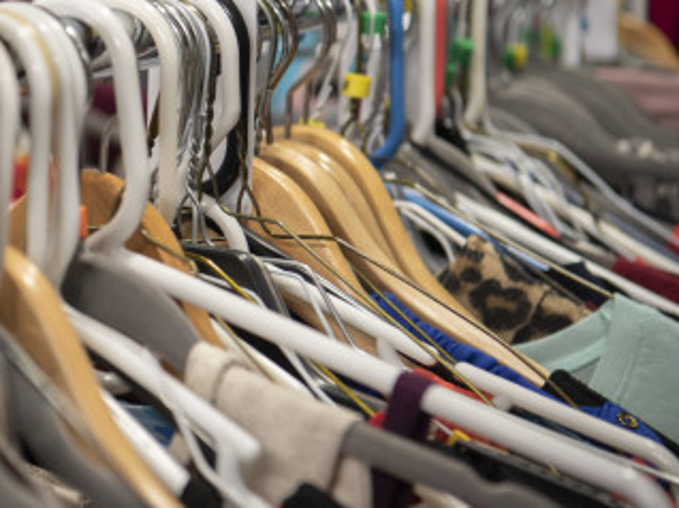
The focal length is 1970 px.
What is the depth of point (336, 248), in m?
1.18
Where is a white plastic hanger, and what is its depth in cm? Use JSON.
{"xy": [37, 124], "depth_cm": 101.4}
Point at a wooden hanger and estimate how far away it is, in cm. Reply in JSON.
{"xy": [398, 244], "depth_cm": 123.0}
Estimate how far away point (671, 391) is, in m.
1.16
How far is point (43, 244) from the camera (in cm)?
104.1
